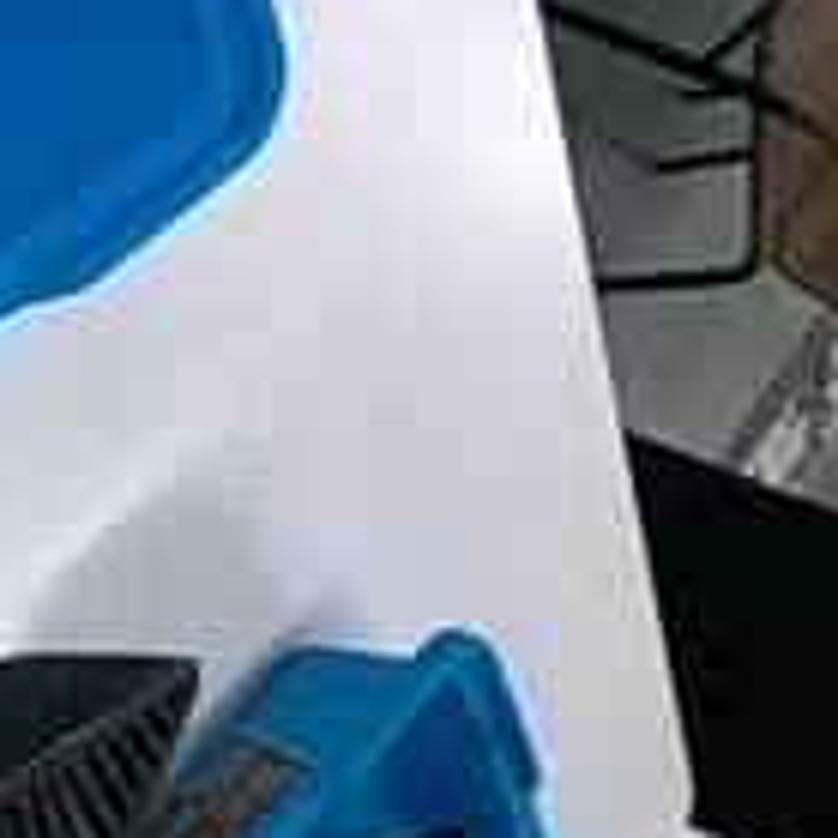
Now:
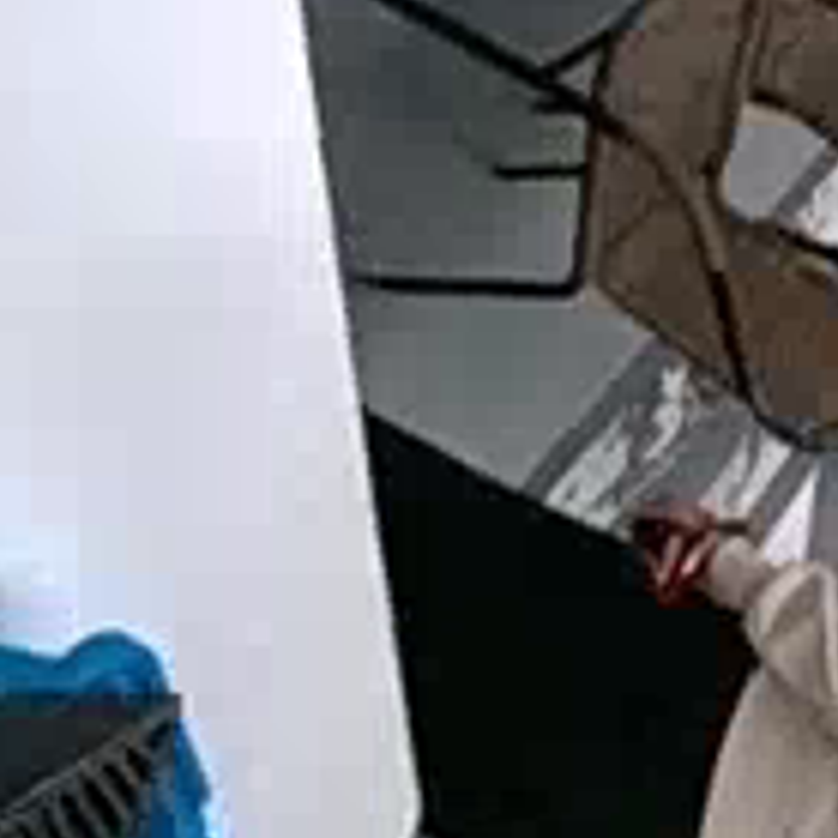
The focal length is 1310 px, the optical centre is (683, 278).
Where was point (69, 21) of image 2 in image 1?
[354, 59]
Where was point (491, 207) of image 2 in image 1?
[650, 202]
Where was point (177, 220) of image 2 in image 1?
[454, 237]
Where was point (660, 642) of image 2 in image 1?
out of view
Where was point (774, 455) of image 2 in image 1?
out of view
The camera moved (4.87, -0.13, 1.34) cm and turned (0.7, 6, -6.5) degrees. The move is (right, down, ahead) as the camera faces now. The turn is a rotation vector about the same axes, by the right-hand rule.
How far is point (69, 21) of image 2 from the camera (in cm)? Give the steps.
Same point in image 1: (354, 59)
Lens distortion: small
With the camera's turn undone = (354, 59) rotated by (-0.7, -6, 6.5) degrees = (232, 24)
Parallax in x = 232 - 69 = 163 px
Pixels from centre = 232 - 683 = -451 px
Depth = (focal length * move right - pixels from centre * move ahead) / parallax = (1310 * 4.87 - (-451) * 1.34) / 163 = (6379.7 - (-604.34)) / 163 = 6984.04 / 163 = 42.8 cm
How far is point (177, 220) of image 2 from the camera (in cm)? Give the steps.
Same point in image 1: (454, 237)
Lens distortion: small
With the camera's turn undone = (454, 237) rotated by (-0.7, -6, 6.5) degrees = (315, 218)
Parallax in x = 315 - 177 = 138 px
Pixels from centre = 315 - 683 = -368 px
Depth = (focal length * move right - pixels from centre * move ahead) / parallax = (1310 * 4.87 - (-368) * 1.34) / 138 = (6379.7 - (-493.12)) / 138 = 6872.82 / 138 = 49.8 cm
